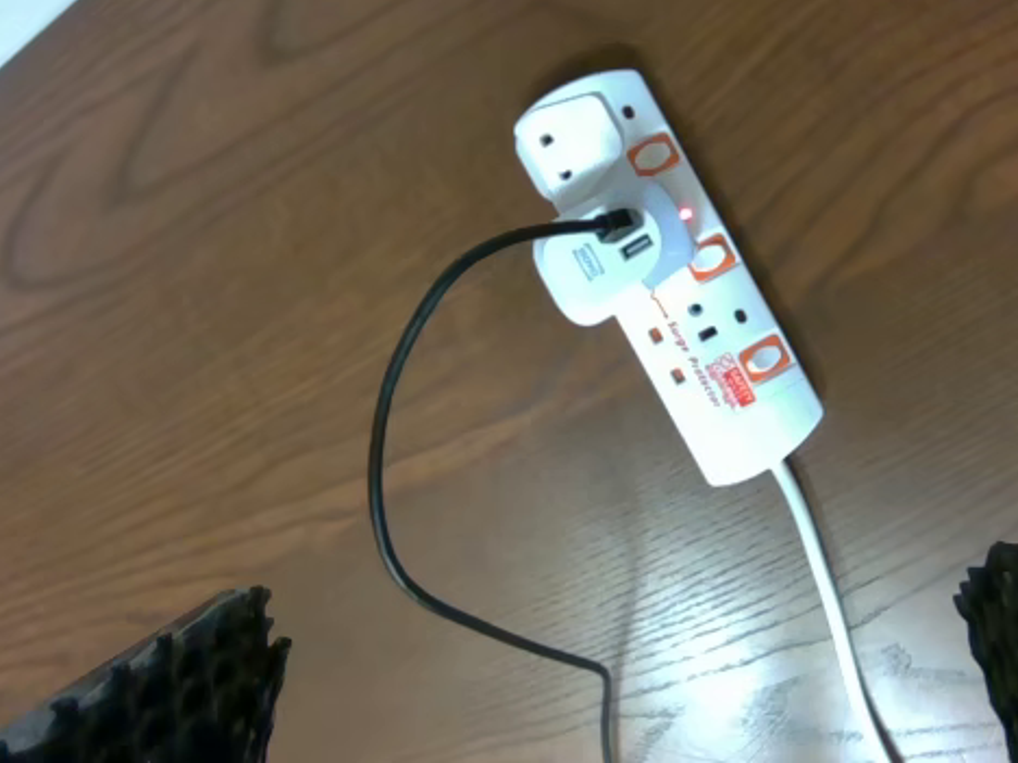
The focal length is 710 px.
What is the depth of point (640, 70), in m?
0.348
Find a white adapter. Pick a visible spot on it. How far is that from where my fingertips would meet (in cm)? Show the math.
Where the fingertips would meet: at (592, 627), depth: about 9.5 cm
White adapter: at (603, 155), depth: about 32.8 cm
Forward = object depth - fingertip depth = 32.8 - 9.5 = 23.3 cm
Right of the fingertips: about 0.5 cm
Down from the fingertips: about -13.4 cm
Distance = sqrt(forward^2 + right^2 + down^2) = sqrt(23.3^2 + 0.5^2 + (-13.4)^2) = 26.9 cm
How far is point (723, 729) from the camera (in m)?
0.393
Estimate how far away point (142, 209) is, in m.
0.425
